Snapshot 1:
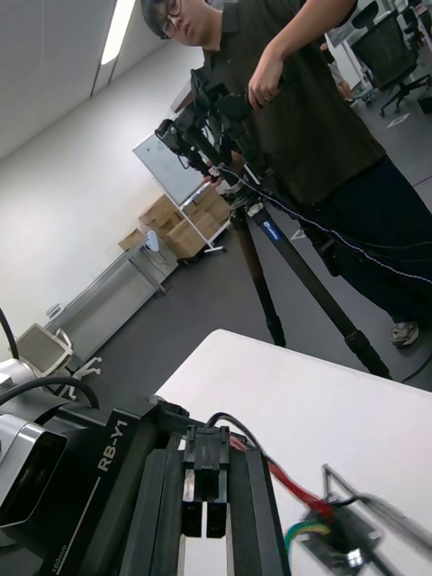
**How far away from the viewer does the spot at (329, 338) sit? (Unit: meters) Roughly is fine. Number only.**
2.0

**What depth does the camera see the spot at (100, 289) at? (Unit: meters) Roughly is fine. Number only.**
5.1

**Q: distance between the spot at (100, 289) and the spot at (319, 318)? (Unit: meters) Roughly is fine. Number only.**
3.7

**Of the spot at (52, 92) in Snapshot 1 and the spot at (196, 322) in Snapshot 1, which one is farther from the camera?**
spot at (52, 92) in Snapshot 1

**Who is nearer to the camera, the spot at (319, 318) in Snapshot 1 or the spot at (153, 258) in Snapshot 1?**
spot at (319, 318) in Snapshot 1

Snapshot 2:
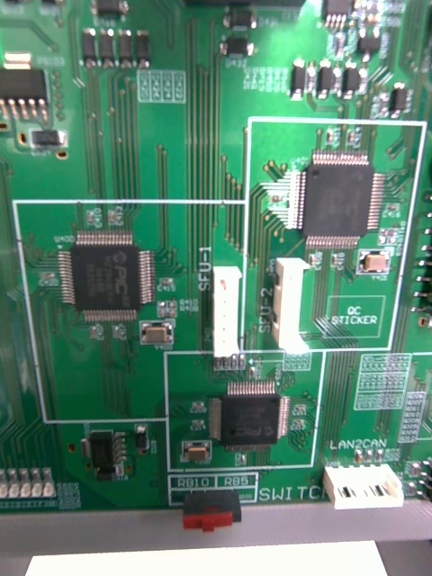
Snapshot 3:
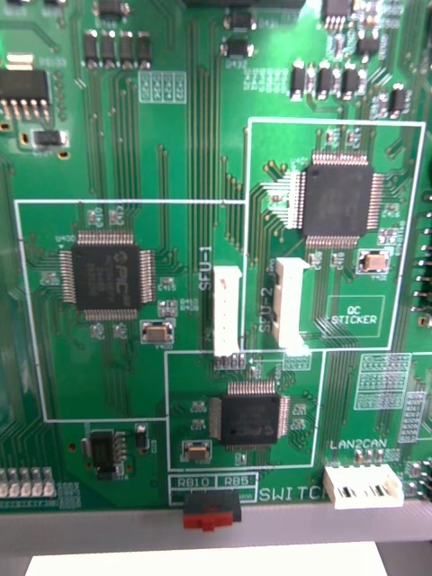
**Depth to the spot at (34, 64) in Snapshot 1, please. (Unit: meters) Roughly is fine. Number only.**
3.6

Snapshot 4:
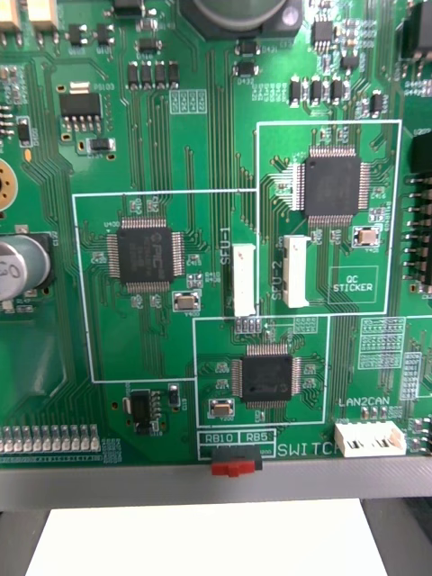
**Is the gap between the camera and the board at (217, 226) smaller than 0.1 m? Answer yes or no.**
yes

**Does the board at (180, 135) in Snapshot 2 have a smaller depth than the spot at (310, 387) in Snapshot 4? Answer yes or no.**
yes

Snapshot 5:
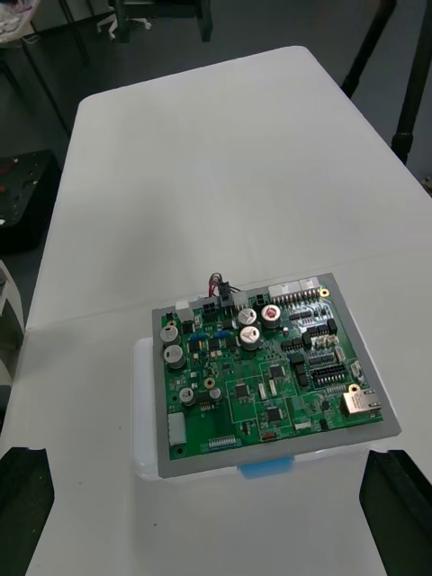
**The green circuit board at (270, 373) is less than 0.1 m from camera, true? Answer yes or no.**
no

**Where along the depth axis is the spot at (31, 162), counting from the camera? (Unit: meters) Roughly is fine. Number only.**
2.1

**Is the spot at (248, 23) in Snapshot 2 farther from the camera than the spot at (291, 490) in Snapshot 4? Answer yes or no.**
no

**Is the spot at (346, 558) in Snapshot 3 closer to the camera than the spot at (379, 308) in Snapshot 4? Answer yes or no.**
no

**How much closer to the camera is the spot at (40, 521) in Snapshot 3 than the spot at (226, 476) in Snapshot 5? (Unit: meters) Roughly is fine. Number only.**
0.3

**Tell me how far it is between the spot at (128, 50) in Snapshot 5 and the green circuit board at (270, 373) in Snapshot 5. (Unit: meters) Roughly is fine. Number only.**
4.0

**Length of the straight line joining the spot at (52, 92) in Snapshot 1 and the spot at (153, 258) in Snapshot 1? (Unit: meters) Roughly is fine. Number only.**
2.5

